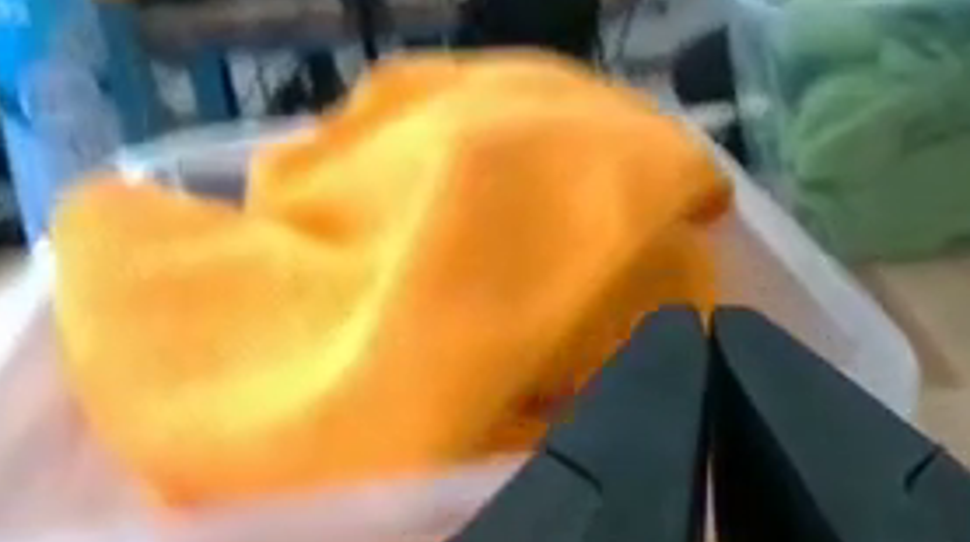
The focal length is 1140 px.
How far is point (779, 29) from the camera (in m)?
0.586
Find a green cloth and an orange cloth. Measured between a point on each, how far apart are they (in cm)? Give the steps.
Green cloth: pixel (933, 127), depth ≈ 61.2 cm
Orange cloth: pixel (348, 330), depth ≈ 22.8 cm
Difference in the image plane ≈ 23.3 cm
Depth difference = 61.2 - 22.8 = 38.4 cm
Straight-line distance = sqrt(difference in the image plane^2 + depth difference^2) = sqrt(23.3^2 + 38.4^2) = 44.9 cm
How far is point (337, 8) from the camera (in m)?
1.788
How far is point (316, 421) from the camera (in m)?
0.210
